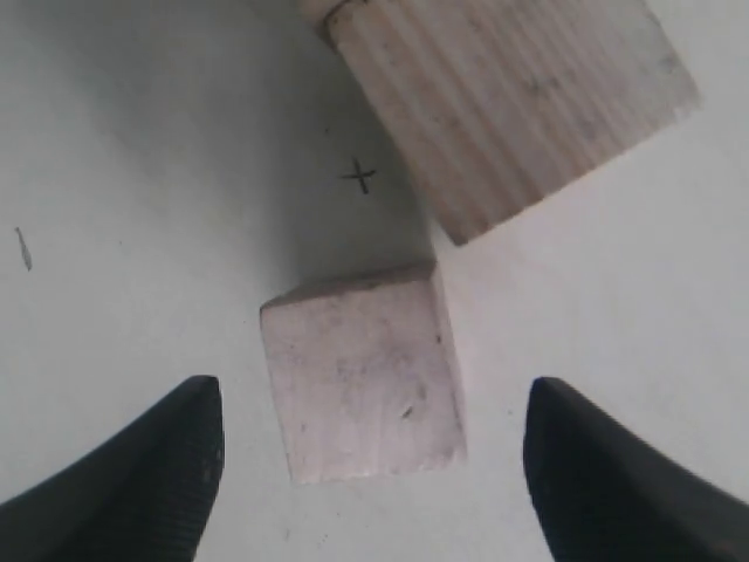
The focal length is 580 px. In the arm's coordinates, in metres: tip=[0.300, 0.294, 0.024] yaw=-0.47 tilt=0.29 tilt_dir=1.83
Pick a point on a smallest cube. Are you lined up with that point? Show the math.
Smallest cube: pixel (363, 376)
Spot straight below the gripper: (371, 408)
Error right in the picture ≈ -0.002 m
Error up in the picture ≈ 0.007 m
Picture right, in the arm's axes = (cos(yaw), sin(yaw)) = (cos(-0.47), sin(-0.47)) = (0.892, -0.453)
Picture up, in the arm's axes = (-sin(yaw), cos(yaw)) = (0.453, 0.892)
Move = error right × picture right + error up × picture up = -0.002 × (0.892, -0.453) + 0.007 × (0.453, 0.892) = (0.001, 0.007) m
New position = tip + move = (0.300, 0.294) + (0.001, 0.007) = (0.301, 0.301) m
Distance to move = √(0.001² + 0.007²) = 0.007 m
Lined up (within 0.02 m)? 0.007 < 0.02, so yes
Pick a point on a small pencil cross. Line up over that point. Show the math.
Small pencil cross: pixel (361, 176)
Spot straight below the gripper: (371, 408)
Error right in the picture ≈ -0.012 m
Error up in the picture ≈ 0.049 m
Picture right, in the arm's axes = (cos(yaw), sin(yaw)) = (cos(-0.47), sin(-0.47)) = (0.892, -0.453)
Picture up, in the arm's axes = (-sin(yaw), cos(yaw)) = (0.453, 0.892)
Move = error right × picture right + error up × picture up = -0.012 × (0.892, -0.453) + 0.049 × (0.453, 0.892) = (0.011, 0.049) m
New position = tip + move = (0.300, 0.294) + (0.011, 0.049) = (0.311, 0.343) m
Distance to move = √(0.011² + 0.049²) = 0.050 m
Lined up already (within 0.02 m)? 0.050 ≥ 0.02, so no
